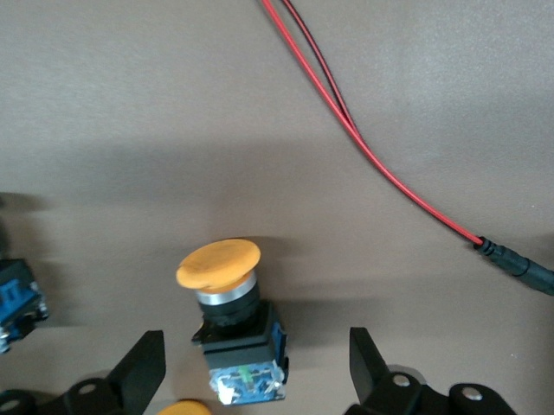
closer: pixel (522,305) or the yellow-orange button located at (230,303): the yellow-orange button located at (230,303)
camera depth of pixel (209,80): 149 mm
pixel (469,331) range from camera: 173 mm
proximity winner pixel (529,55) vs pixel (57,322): pixel (529,55)
